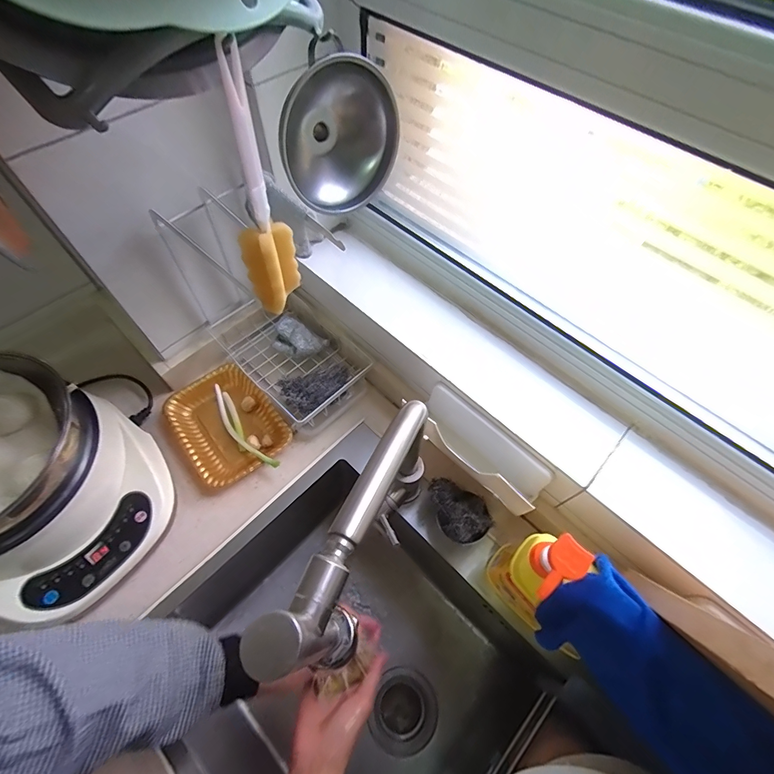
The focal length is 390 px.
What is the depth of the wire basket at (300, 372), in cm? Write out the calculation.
Edge pixels: (244, 304), (342, 412)
Actual size parallel to the image plane ≈ 24.1 cm
Size in the image = √((342 − 244)² + (412 − 304)²) = 146 px
Depth = focal length × actual size / size in the image = 390 × 24.1 / 146 = 64.4 cm
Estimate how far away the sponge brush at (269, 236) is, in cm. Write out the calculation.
Edge pixels: (223, 35), (279, 315)
Actual size parallel to the image plane ≈ 23.7 cm
Size in the image = √((279 − 223)² + (315 − 35)²) = 286 px
Depth = focal length × actual size / size in the image = 390 × 23.7 / 286 = 32.3 cm
